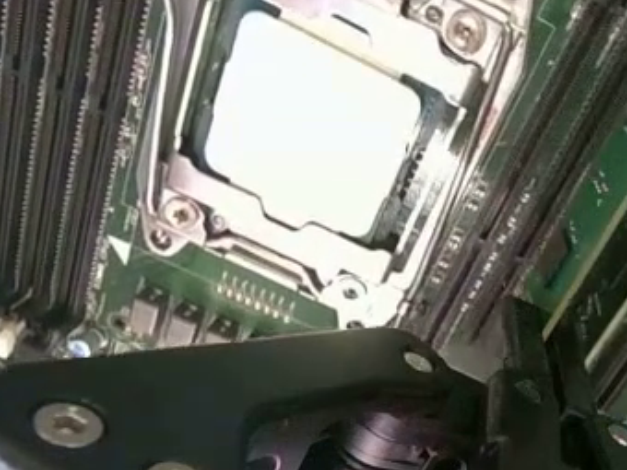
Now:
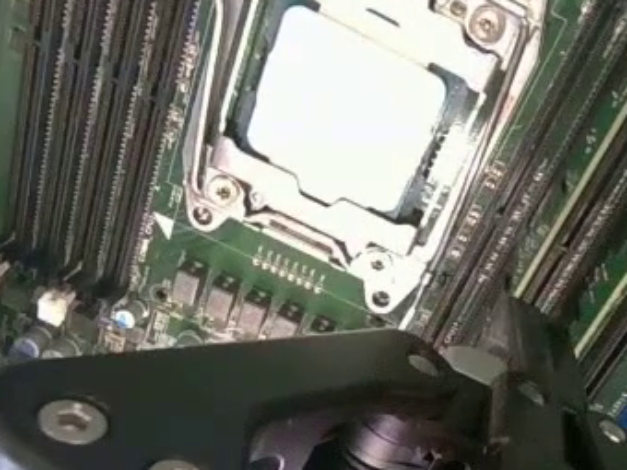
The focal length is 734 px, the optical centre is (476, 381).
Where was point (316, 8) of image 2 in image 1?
[276, 13]
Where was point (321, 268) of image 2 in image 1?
[290, 296]
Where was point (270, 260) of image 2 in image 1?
[235, 287]
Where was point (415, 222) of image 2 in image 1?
[391, 247]
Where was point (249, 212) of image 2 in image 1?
[210, 237]
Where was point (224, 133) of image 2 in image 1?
[179, 151]
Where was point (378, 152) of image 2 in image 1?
[349, 171]
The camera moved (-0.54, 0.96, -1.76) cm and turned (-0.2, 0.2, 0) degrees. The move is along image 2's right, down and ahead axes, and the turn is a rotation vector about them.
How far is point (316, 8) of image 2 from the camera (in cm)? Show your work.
Match in image 1: (276, 13)
Lens distortion: small
Without the rotation = (276, 13) rotated by (0.2, -0.2, 0) degrees = (273, 9)
Parallax in x = 273 - 316 = -43 px
Pixels from centre = 273 - 476 = -203 px
Depth = (focal length * move right - pixels from centre * move ahead) / parallax = (734 * (-0.54) - (-203) * (-1.76)) / (-43) = (-396.36 - 357.28) / (-43) = -753.64 / (-43) = 17.5 cm
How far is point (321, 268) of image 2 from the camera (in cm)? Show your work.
Match in image 1: (290, 296)
Lens distortion: small
Without the rotation = (290, 296) rotated by (0.2, -0.2, 0) degrees = (287, 293)
Parallax in x = 287 - 321 = -34 px
Pixels from centre = 287 - 476 = -189 px
Depth = (focal length * move right - pixels from centre * move ahead) / parallax = (734 * (-0.54) - (-189) * (-1.76)) / (-34) = (-396.36 - 332.64) / (-34) = -729 / (-34) = 21.4 cm
